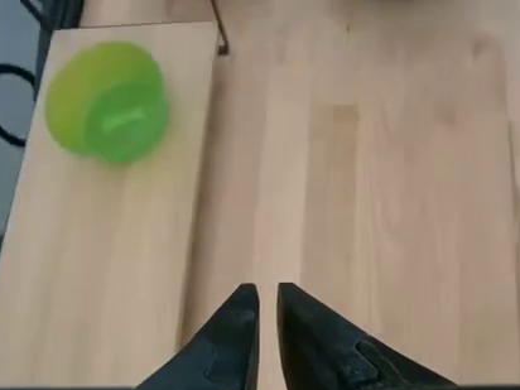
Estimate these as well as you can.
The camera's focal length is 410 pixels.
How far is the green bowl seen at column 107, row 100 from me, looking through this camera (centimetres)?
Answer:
42.4 centimetres
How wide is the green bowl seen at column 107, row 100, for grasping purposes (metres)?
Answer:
0.115 metres
